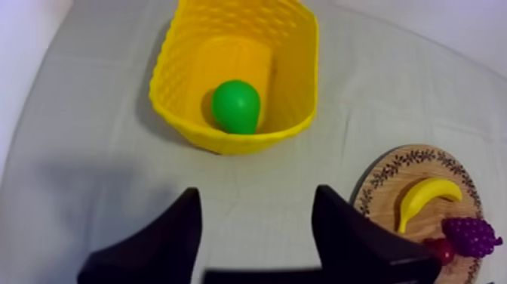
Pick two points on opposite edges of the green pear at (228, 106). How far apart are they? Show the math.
True size: about 6.7 cm
Edge pixels: (211, 106), (260, 106)
Size in pixels = 260 - 211 = 49 px
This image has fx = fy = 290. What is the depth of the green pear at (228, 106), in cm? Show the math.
Distance from the camera = focal length * true size / size in pixels = 290 * 6.7 / 49 = 39.7 cm
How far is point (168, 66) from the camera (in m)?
0.344
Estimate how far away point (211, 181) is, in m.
0.409
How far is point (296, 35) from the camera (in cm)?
41.0
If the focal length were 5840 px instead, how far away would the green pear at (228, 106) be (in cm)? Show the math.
Distance from the camera = focal length * true size / size in pixels = 5840 * 6.7 / 49 = 798.5 cm
